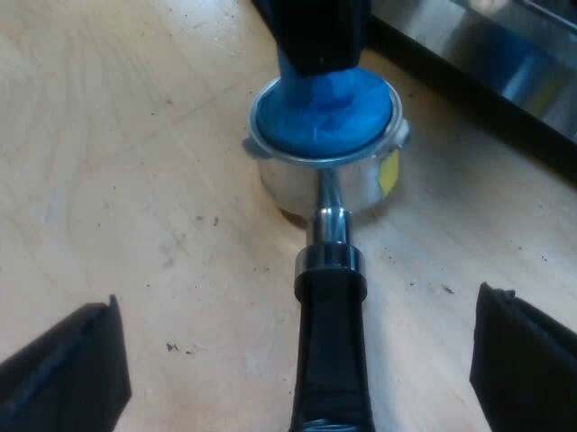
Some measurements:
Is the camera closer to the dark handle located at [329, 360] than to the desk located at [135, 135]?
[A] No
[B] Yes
B
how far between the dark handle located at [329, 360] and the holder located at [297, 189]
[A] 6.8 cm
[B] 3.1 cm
A
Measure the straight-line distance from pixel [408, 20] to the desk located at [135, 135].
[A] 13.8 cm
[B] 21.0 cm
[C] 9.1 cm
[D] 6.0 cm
A
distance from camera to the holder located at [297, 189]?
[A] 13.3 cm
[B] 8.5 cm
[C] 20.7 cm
C
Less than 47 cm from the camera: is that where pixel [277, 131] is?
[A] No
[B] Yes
B
